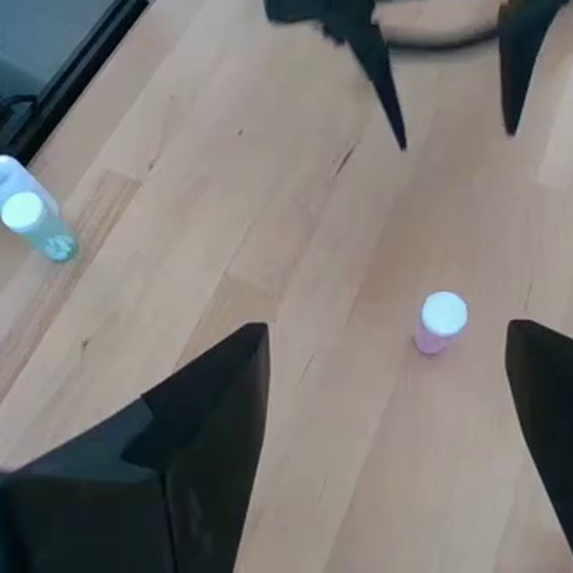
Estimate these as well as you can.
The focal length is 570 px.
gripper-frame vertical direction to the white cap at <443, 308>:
Down.
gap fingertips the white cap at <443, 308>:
235 mm.
